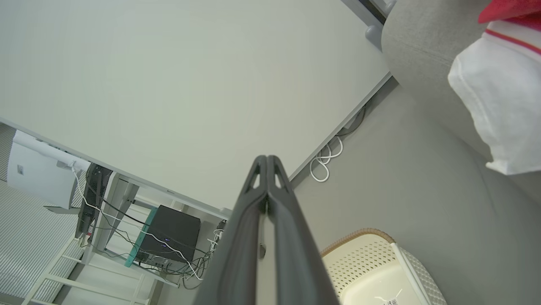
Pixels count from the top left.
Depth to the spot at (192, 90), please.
68.9 cm
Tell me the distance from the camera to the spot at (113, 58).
61.4 cm
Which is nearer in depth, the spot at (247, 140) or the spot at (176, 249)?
the spot at (247, 140)
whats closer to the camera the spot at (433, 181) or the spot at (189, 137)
the spot at (433, 181)
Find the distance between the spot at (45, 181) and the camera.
90.3 cm
